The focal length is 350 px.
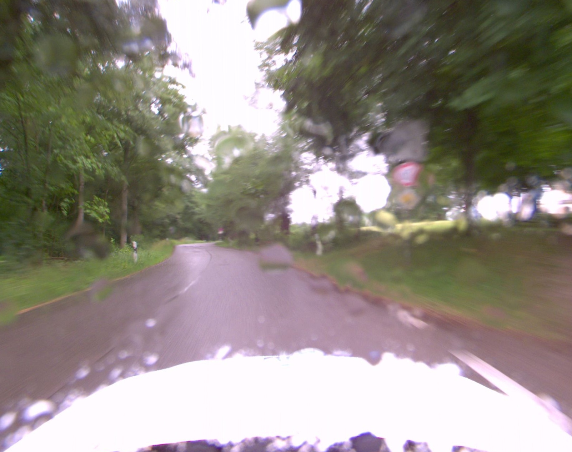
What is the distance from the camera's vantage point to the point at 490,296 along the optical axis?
6.02 m

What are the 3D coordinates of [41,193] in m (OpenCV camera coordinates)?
(-10.83, -1.43, 15.32)

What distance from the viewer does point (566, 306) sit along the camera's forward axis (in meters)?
5.24

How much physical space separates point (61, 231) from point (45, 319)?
1613cm

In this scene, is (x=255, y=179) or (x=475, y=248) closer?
(x=475, y=248)

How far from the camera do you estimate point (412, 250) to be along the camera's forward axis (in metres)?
9.20

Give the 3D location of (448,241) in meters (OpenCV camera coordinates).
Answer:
(3.99, 0.37, 8.50)

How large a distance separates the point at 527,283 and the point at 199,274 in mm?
8955

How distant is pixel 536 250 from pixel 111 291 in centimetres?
959

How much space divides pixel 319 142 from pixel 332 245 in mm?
7953

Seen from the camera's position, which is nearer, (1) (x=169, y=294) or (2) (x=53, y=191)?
(1) (x=169, y=294)

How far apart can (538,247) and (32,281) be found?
39.1 feet

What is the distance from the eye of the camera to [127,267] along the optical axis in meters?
12.4

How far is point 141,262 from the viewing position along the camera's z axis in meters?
14.3

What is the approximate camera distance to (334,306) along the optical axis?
6.42 m

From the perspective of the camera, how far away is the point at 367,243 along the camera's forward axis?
1355 centimetres

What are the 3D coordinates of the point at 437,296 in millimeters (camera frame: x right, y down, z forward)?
(2820, 1296, 6471)

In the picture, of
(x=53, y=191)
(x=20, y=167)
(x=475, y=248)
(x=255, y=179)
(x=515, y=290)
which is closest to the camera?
(x=515, y=290)

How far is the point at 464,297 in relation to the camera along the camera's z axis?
6225 mm

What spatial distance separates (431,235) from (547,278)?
4.95 meters

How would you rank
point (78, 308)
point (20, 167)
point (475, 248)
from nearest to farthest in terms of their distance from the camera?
point (78, 308)
point (475, 248)
point (20, 167)

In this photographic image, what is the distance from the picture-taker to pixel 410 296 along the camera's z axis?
6746 mm

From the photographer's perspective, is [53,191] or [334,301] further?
[53,191]
